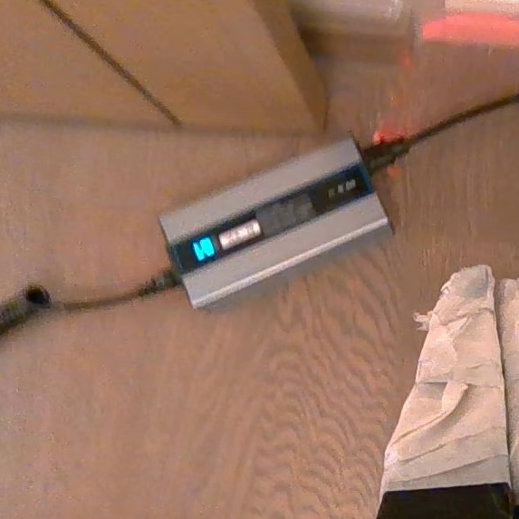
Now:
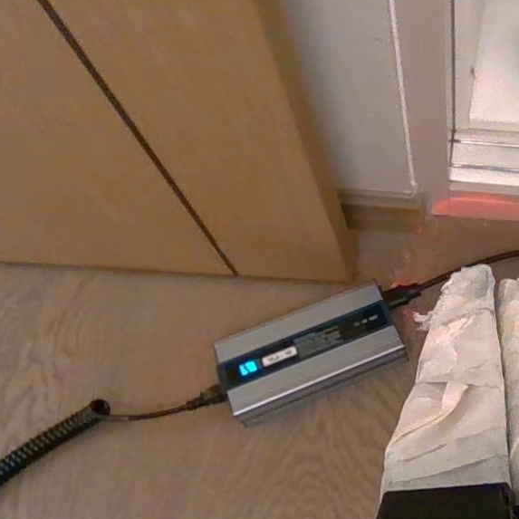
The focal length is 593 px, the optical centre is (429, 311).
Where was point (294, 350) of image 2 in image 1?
[257, 226]
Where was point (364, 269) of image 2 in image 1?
[338, 114]
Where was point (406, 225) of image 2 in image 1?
[389, 55]
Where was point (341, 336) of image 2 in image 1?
[313, 208]
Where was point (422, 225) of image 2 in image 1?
[410, 54]
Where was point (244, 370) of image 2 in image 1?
[199, 251]
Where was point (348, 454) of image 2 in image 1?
[329, 343]
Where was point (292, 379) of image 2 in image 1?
[257, 262]
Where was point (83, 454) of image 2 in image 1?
[30, 344]
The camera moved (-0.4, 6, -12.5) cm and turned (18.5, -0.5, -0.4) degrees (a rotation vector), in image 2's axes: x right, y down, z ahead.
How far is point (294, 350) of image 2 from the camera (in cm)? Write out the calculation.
In image 1: (257, 226)
Lens distortion: small
With the camera's turn undone = (257, 226) rotated by (-18.5, 0.5, 0.4) degrees = (262, 418)
Disparity in y = 418 - 350 = 68 px
Pixels from centre = 418 - 311 = 107 px
Depth = (focal length × move down - pixels from centre × move ahead) / disparity = (593 × 6 - 107 × (-12.5)) / 68 = (3558 - (-1337.5)) / 68 = 4895.5 / 68 = 72.0 cm
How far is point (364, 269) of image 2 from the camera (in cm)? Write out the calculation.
In image 1: (338, 114)
Lens distortion: small
With the camera's turn undone = (338, 114) rotated by (-18.5, 0.5, 0.4) degrees = (348, 312)
Disparity in y = 312 - 269 = 43 px
Pixels from centre = 312 - 311 = 1 px
Depth = (focal length × move down - pixels from centre × move ahead) / disparity = (593 × 6 - 1 × (-12.5)) / 43 = (3558 - (-12.5)) / 43 = 3570.5 / 43 = 83.0 cm
